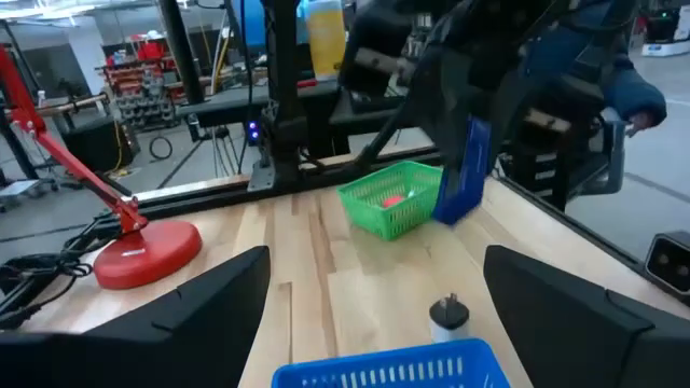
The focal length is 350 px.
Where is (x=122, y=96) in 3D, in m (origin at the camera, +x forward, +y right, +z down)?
(4.635, -3.027, -1.350)

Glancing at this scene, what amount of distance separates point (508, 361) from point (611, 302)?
0.847ft

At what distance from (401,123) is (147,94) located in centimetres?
521.2

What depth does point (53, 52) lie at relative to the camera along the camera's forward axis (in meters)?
4.11

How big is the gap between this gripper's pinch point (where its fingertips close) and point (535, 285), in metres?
0.04

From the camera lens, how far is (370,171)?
701mm

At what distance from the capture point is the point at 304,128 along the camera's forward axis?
64.9 centimetres

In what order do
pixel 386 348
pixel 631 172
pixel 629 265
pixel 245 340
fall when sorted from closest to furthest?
pixel 245 340 < pixel 386 348 < pixel 629 265 < pixel 631 172

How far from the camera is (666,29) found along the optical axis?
409.1 centimetres

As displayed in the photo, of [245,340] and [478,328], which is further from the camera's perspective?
[478,328]

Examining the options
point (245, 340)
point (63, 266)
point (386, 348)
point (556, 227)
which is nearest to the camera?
point (245, 340)

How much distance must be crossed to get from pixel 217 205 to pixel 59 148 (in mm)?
253

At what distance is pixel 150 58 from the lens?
4685 millimetres

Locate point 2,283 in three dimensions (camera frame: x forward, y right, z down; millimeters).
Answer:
(499, -497, 125)

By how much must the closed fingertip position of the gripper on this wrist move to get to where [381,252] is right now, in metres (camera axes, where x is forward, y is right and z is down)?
(0.351, 0.033, 0.054)

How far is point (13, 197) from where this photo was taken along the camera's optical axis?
142.23 inches

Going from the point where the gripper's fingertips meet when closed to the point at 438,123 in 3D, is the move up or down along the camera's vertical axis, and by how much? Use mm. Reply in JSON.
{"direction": "up", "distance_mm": 67}

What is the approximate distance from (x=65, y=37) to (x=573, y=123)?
560.3 centimetres

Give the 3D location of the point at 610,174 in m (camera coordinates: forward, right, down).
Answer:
(1.294, 0.983, -0.086)

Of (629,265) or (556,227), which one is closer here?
(629,265)

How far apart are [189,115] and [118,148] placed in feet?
12.04

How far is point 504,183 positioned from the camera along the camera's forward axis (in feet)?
1.95

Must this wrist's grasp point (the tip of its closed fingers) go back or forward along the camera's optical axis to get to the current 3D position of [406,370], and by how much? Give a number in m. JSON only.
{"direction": "forward", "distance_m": 0.139}

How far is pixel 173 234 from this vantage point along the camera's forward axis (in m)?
0.54

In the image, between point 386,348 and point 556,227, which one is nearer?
point 386,348

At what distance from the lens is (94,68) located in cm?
434.8

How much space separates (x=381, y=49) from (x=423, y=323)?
9.94 inches
